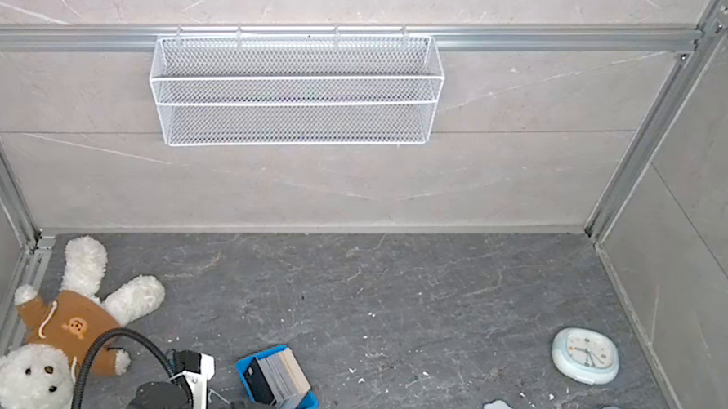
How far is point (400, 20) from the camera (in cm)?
93.2
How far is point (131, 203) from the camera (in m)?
1.220
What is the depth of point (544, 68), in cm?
99.8
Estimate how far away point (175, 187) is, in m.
1.180
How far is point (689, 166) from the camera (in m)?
1.019
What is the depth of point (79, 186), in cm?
117.6
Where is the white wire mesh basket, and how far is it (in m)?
(265, 96), 1.025 m
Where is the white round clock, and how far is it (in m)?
(590, 357), 1.005 m
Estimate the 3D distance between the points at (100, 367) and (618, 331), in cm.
91.8
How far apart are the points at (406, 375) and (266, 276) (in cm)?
32.8
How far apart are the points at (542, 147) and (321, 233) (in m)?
0.449
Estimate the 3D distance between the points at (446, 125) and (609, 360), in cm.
49.3
